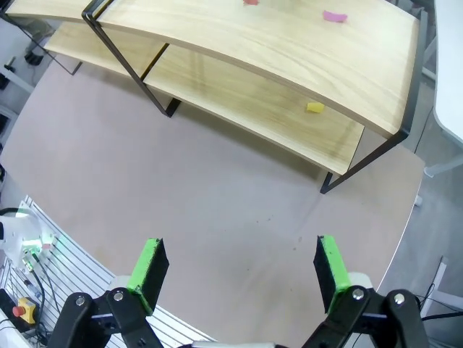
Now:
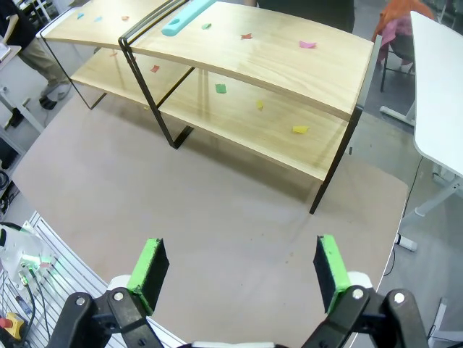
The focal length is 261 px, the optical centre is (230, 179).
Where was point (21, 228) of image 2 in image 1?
[18, 209]
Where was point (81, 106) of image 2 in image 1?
[62, 71]
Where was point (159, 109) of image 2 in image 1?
[144, 81]
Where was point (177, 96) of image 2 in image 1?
[166, 62]
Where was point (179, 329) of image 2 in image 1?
[186, 315]
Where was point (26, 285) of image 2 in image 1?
[31, 271]
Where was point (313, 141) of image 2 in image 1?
[330, 123]
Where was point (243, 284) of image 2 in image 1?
[249, 270]
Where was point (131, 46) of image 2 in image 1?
[98, 20]
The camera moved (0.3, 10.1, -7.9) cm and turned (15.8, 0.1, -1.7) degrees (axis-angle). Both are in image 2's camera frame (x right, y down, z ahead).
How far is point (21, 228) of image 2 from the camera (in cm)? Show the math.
Match in image 1: (18, 209)
Lens distortion: too large to triangulate
Depth by eye ≈ 78.7 cm
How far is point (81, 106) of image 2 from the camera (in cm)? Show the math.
Match in image 1: (62, 71)
Lens distortion: too large to triangulate
Depth by eye ≈ 84.8 cm
